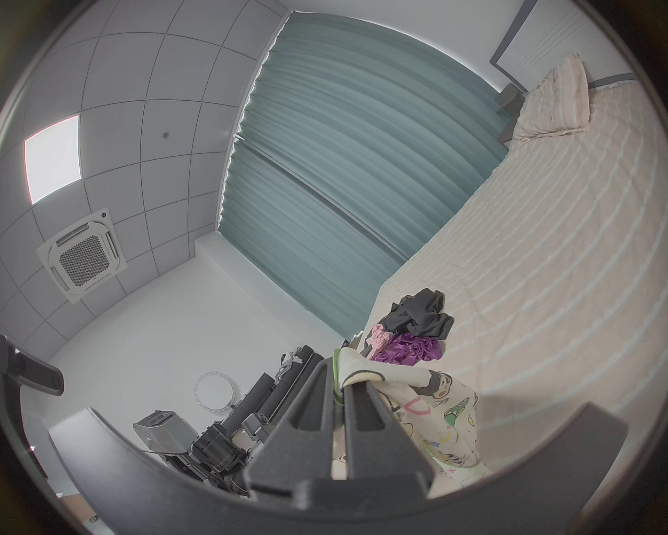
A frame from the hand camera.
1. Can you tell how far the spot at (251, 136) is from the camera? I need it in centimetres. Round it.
175 cm
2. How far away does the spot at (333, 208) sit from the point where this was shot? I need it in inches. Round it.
71 in
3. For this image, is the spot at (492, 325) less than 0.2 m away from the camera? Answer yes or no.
No
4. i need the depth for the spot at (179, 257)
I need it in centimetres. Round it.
236 cm
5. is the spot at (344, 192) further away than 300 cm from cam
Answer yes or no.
No
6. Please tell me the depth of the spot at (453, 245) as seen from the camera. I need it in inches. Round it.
34 in
